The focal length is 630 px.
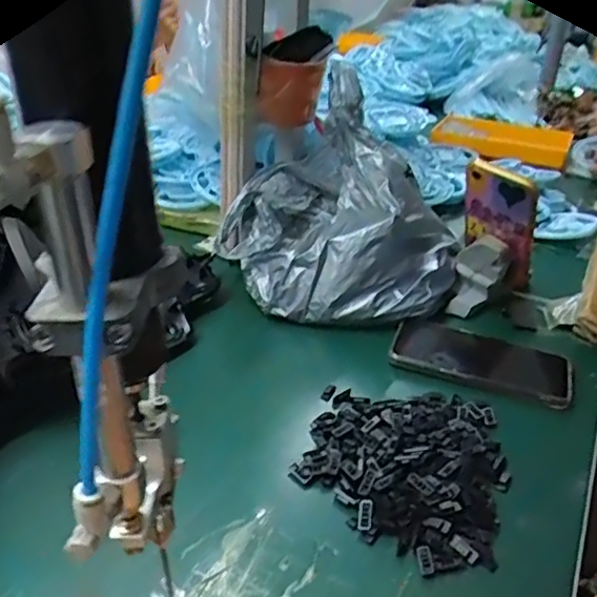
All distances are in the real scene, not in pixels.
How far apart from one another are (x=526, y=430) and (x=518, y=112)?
0.94 m

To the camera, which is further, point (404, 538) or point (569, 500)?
point (569, 500)

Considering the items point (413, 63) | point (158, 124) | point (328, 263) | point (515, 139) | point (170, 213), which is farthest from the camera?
point (413, 63)

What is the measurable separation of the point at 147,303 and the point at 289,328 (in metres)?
0.47

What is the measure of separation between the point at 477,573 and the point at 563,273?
1.630 feet

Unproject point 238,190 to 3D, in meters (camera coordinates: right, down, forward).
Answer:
(-0.069, -0.123, 0.719)

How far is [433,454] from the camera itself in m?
0.47

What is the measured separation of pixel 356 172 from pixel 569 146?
515mm

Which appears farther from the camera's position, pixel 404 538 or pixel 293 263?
pixel 293 263

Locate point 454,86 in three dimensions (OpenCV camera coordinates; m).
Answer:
(0.357, -0.484, 1.444)

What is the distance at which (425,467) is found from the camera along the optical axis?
45.9cm

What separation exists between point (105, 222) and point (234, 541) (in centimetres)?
32.5

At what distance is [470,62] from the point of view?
1.47m

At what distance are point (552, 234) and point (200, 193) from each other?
45.0 cm

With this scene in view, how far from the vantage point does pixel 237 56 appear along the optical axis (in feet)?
2.13

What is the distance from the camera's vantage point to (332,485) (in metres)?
0.46

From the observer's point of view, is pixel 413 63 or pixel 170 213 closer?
pixel 170 213

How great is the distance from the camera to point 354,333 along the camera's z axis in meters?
0.63

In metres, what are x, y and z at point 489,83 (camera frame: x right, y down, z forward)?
(0.407, -0.458, 1.346)

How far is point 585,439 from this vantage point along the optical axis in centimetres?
52.3

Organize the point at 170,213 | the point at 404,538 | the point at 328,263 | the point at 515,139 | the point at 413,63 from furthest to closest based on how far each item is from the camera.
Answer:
the point at 413,63 → the point at 515,139 → the point at 170,213 → the point at 328,263 → the point at 404,538

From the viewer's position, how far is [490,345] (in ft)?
2.05

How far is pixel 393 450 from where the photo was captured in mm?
475
